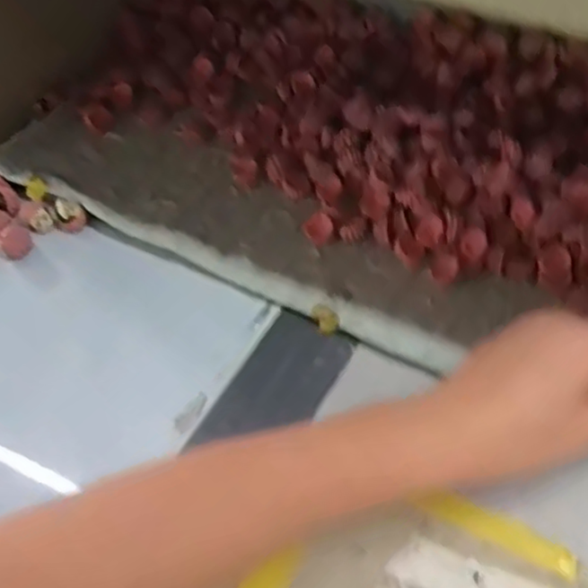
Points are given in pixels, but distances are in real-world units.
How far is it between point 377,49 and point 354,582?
16.76 inches

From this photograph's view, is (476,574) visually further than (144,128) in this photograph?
No

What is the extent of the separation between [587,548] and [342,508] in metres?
0.14

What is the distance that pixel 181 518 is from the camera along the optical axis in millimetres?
243

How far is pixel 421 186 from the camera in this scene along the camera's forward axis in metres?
0.43

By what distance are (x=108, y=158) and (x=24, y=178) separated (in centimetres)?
5.9

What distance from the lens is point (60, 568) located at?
0.23 metres

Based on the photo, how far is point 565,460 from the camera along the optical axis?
0.30 meters

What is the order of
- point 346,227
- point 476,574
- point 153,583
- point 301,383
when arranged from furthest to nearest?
1. point 346,227
2. point 301,383
3. point 476,574
4. point 153,583

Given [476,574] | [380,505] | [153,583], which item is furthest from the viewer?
[476,574]

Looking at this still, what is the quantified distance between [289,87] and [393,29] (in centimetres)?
11.4

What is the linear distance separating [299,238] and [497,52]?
0.23 meters

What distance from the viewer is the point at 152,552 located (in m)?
0.24

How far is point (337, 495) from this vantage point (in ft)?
0.87

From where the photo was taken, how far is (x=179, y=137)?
1.671 ft

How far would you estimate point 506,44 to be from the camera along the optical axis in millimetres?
522

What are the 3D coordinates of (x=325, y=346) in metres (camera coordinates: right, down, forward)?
(0.020, 0.033, 0.405)

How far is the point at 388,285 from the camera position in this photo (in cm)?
41.2

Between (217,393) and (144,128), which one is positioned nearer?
(217,393)

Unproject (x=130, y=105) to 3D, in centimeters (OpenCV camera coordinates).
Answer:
(-12.3, -14.3, 54.5)

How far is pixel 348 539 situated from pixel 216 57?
0.40 m

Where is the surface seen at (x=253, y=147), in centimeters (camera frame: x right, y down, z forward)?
(-2.8, -10.5, 50.0)

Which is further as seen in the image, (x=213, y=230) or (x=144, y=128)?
(x=144, y=128)
